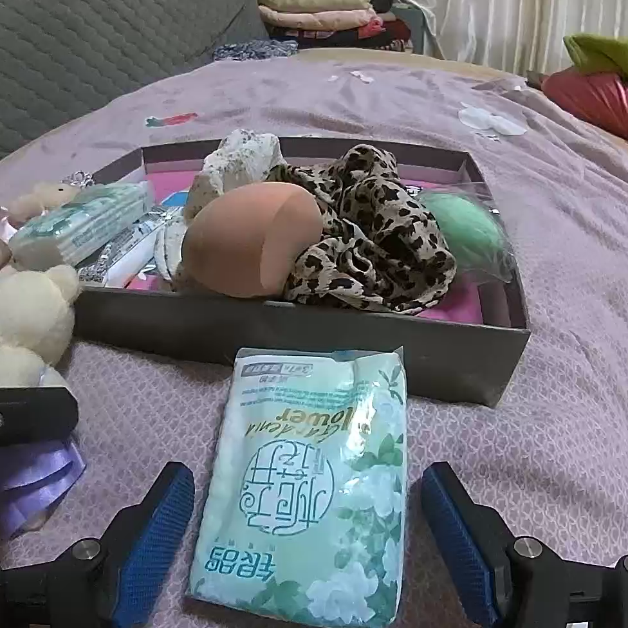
1. Identify whichever of the green tissue packet and the leopard scrunchie lies farther from the camera.
The leopard scrunchie
2. For my lab report, what is the width of the green tissue packet?
5.1 centimeters
3. Please tell me whether the tan sponge @ column 254, row 239 or the purple bedspread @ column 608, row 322 is farther from the camera.
The purple bedspread
4. How much distance lies between the grey tray @ column 305, row 335 and the leopard scrunchie @ column 370, row 232, point to point?
4.3 centimeters
